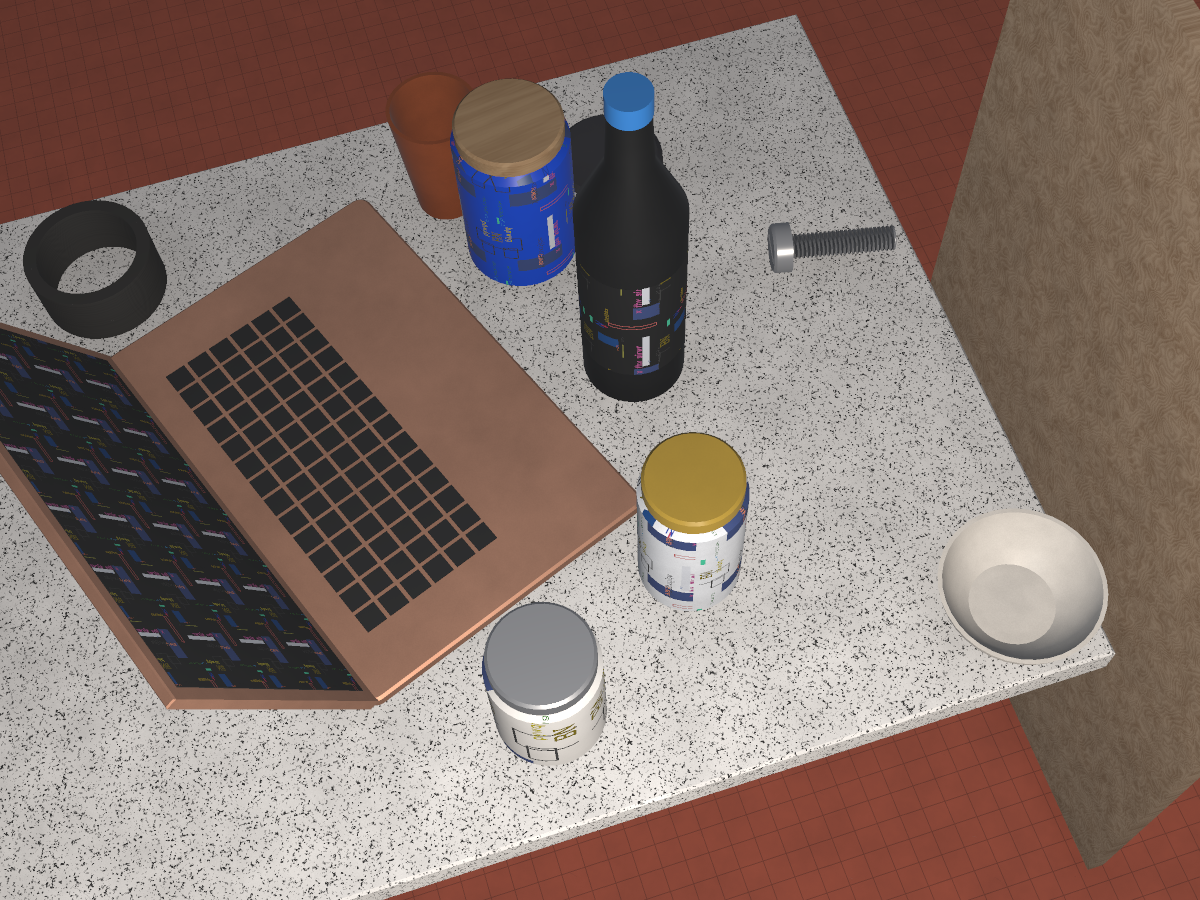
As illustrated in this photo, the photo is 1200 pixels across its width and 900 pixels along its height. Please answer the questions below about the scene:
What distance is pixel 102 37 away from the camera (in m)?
2.54

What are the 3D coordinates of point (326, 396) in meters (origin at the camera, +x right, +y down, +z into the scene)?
(-0.202, -0.039, 1.159)

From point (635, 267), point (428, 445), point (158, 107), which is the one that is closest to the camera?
point (635, 267)

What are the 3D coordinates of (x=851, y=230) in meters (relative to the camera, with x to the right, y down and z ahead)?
(0.192, -0.167, 1.196)

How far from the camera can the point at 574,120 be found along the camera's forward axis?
128.9 centimetres

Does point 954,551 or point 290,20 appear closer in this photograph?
point 954,551

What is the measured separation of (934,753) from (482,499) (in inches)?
40.69

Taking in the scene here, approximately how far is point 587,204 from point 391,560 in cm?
28.9

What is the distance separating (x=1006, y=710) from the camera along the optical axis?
1.98 m

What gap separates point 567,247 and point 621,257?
20.3cm

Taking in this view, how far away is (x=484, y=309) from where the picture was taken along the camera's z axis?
120.6cm

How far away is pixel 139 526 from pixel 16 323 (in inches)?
12.27

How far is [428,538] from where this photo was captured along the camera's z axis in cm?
110.4

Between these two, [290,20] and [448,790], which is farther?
[290,20]

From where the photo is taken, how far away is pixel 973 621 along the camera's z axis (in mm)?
1071

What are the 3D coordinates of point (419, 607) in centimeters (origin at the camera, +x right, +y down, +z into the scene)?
(-12.4, 10.8, 108.0)

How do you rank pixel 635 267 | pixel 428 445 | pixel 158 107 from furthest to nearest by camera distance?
pixel 158 107 → pixel 428 445 → pixel 635 267

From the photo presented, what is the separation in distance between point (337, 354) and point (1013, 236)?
73.8cm

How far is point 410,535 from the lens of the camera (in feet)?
3.62

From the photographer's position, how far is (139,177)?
240.8 cm

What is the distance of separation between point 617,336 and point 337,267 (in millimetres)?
258

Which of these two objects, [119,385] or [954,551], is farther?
[119,385]

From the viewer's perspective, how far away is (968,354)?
5.842ft
